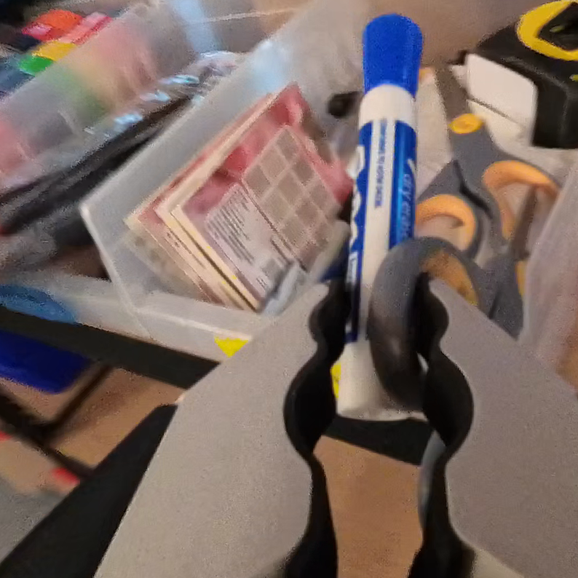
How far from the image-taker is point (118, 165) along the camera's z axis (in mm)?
388

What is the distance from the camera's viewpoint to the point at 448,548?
0.067 m

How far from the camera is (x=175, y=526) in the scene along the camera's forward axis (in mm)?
75

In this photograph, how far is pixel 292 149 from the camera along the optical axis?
13.00 inches

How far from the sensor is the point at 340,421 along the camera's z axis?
0.283 metres

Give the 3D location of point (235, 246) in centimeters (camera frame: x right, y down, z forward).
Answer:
(-2.2, -1.8, 29.8)

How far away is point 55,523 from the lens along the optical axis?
7.9cm

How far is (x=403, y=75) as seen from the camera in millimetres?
168

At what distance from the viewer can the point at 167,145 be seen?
31.7 centimetres

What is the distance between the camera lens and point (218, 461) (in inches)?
3.34
